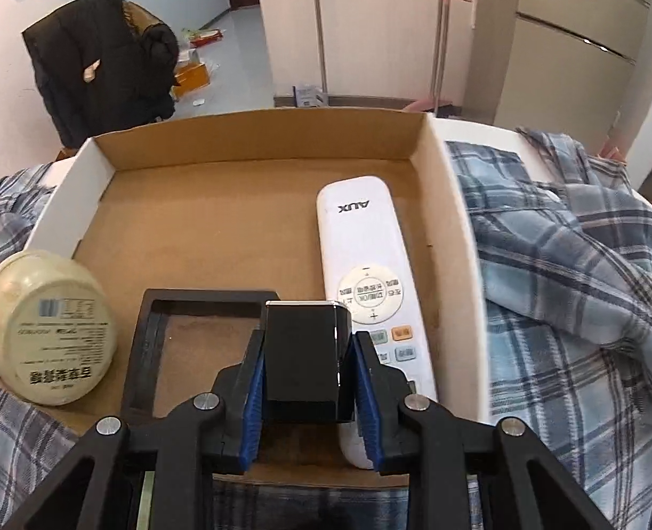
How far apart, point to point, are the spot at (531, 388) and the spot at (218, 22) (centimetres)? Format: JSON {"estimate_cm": 400.2}
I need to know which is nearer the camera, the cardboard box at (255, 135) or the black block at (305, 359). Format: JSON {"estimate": "black block"}
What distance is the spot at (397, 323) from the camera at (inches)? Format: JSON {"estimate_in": 5.4}
